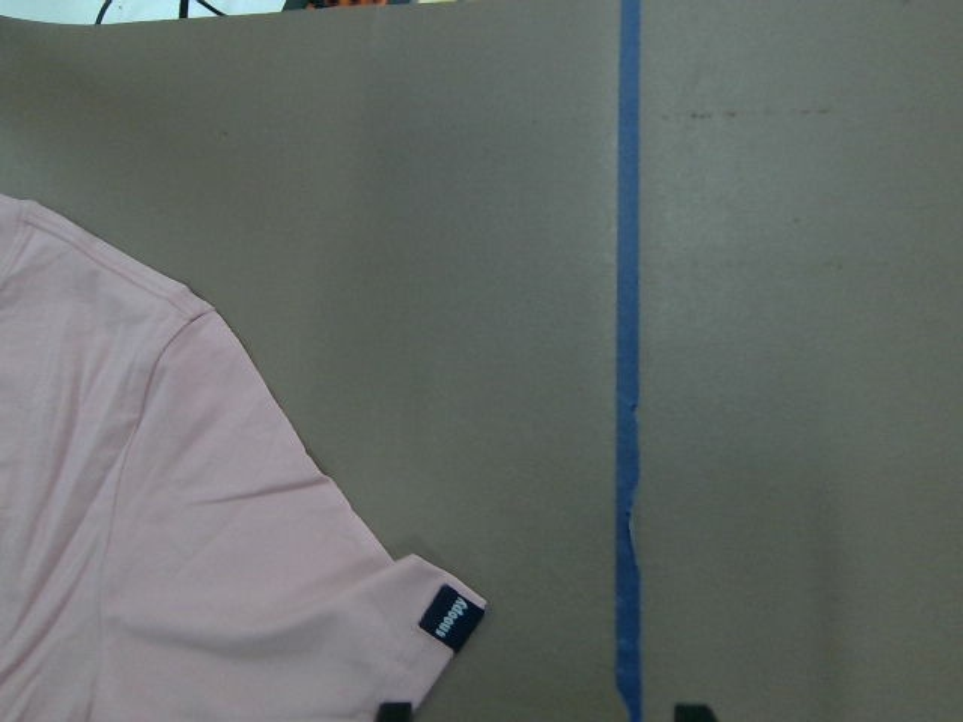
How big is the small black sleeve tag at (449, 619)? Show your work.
Real size ≈ 2.0 cm
Endpoints: (437, 639), (464, 597)
Size in the image = √((464 - 437)² + (639 - 597)²) = 50 px
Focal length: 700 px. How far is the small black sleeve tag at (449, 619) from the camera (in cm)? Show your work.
Distance = focal length × real size / size in the image = 700 × 2.0 / 50 = 28.0 cm
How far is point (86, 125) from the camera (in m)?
0.390
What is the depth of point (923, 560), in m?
0.274
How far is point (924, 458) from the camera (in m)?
0.284
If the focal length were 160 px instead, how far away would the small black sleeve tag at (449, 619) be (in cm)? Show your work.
Distance = focal length × real size / size in the image = 160 × 2.0 / 50 = 6.4 cm
